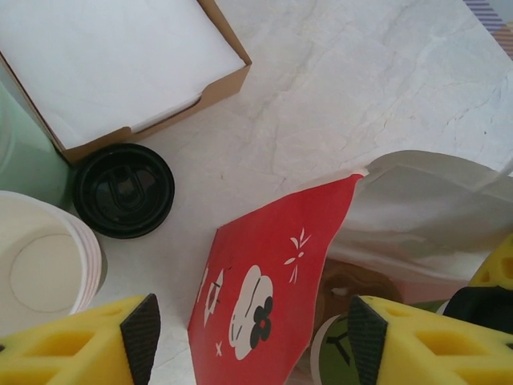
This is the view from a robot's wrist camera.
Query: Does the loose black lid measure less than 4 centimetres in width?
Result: No.
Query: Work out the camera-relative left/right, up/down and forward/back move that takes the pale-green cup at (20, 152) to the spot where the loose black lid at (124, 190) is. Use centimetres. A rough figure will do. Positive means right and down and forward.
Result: (2, 2, 11)
